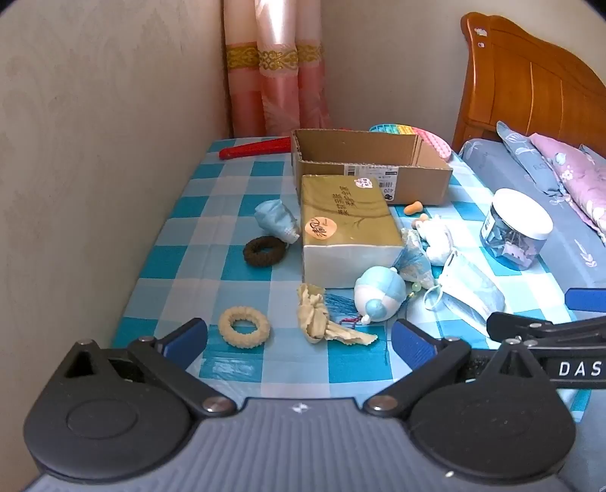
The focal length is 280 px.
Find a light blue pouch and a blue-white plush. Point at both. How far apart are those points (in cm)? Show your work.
Light blue pouch: pixel (272, 216), depth ≈ 28.2 cm
Blue-white plush: pixel (379, 293), depth ≈ 23.3 cm
Difference in the image plane ≈ 11.9 cm
Depth difference = 28.2 - 23.3 = 4.9 cm
Total distance = √(difference in the image plane² + depth difference²) = √(11.9² + 4.9²) = 12.9 cm
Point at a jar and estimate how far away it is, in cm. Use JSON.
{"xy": [516, 228], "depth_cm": 27.3}
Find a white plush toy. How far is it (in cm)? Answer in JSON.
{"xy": [434, 231], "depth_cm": 29.6}
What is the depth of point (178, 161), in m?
0.41
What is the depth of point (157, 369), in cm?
7.1
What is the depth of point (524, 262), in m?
0.30
